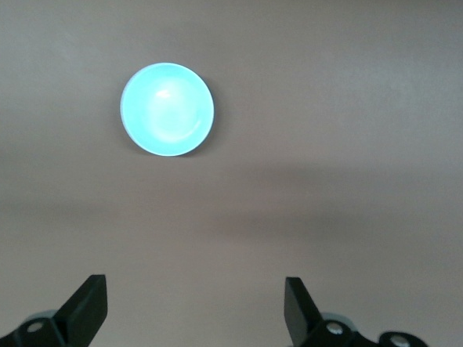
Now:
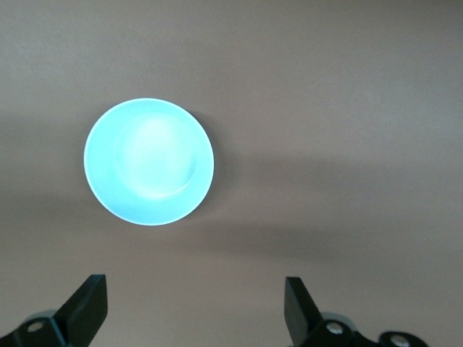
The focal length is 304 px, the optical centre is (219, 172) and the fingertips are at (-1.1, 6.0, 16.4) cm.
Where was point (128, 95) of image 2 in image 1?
[149, 64]
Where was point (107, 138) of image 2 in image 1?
[136, 95]
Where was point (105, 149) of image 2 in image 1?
[135, 103]
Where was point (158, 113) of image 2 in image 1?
[173, 77]
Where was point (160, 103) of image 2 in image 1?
[175, 66]
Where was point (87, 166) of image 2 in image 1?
[123, 113]
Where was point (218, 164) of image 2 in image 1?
[218, 115]
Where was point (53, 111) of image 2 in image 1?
[94, 79]
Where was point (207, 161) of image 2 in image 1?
[209, 110]
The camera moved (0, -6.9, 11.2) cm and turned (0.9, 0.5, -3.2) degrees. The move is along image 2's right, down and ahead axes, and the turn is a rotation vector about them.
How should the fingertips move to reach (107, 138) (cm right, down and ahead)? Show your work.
In image 1: (136, 95)
Lens distortion: small
With the camera's turn undone = (136, 95) rotated by (-0.9, -0.5, 3.2) degrees = (138, 95)
Shift in y = 95 - 138 = -43 px
Pixels from centre = 95 - 172 = -77 px
Depth = (focal length * move down - pixels from centre * move ahead) / shift = (304 * (-6.9) - (-77) * 11.2) / (-43) = (-2097.6 - (-862.4)) / (-43) = -1235.2 / (-43) = 28.7 cm
Right of the camera = (x - centre x) * depth / focal length = (107 - 219) * 28.7 / 304 = -10.6 cm
Down from the camera = (y - centre y) * depth / focal length = (138 - 172) * 28.7 / 304 = -3.2 cm
From the fingertips = (right, down, depth) - fingertips = (-10.6, -3.2, 28.7) - (-1.1, 6.0, 16.4) = (-9.5, -9.2, 12.3) cm
Between the fingers? no
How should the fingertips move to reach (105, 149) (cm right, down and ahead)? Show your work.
In image 1: (135, 103)
Lens distortion: small
With the camera's turn undone = (135, 103) rotated by (-0.9, -0.5, 3.2) degrees = (136, 103)
Shift in y = 103 - 149 = -46 px
Pixels from centre = 103 - 172 = -69 px
Depth = (focal length * move down - pixels from centre * move ahead) / shift = (304 * (-6.9) - (-69) * 11.2) / (-46) = (-2097.6 - (-772.8)) / (-46) = -1324.8 / (-46) = 28.8 cm
Right of the camera = (x - centre x) * depth / focal length = (105 - 219) * 28.8 / 304 = -10.8 cm
Down from the camera = (y - centre y) * depth / focal length = (149 - 172) * 28.8 / 304 = -2.2 cm
From the fingertips = (right, down, depth) - fingertips = (-10.8, -2.2, 28.8) - (-1.1, 6.0, 16.4) = (-9.7, -8.2, 12.4) cm
Between the fingers? no
